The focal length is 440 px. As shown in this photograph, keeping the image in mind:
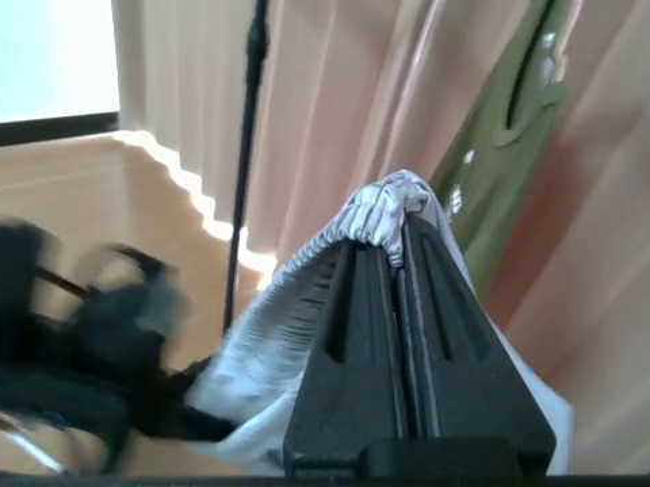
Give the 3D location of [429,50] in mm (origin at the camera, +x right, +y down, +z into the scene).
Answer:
(154, -281, 631)

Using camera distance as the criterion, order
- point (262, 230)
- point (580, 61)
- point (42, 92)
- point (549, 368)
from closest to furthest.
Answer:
point (580, 61)
point (549, 368)
point (262, 230)
point (42, 92)

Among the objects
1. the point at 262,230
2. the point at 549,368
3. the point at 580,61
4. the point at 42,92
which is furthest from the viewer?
the point at 42,92

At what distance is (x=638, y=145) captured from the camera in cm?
49.7

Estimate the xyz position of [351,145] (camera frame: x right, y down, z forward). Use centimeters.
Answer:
(4.9, -17.6, 79.5)

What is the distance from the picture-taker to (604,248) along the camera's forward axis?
56.8cm

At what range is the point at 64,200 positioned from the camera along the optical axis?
137.1cm

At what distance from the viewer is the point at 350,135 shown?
781mm

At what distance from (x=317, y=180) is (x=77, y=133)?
119.3cm

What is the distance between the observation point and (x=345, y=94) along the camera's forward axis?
0.748 m

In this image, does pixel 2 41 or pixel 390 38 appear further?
pixel 2 41

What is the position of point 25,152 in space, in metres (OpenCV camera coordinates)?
(-0.990, -0.303, 1.524)

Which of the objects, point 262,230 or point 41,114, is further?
point 41,114

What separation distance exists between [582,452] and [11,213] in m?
1.544

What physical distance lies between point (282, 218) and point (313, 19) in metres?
0.424

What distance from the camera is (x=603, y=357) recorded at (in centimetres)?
62.4

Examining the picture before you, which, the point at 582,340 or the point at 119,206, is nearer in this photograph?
the point at 582,340

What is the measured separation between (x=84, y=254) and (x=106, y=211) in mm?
179

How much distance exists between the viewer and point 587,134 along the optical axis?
534mm

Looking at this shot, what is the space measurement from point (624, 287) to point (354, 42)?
0.542 meters

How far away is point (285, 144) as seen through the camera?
2.921 feet

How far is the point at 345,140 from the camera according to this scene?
0.790 metres

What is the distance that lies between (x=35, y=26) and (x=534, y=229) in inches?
62.01
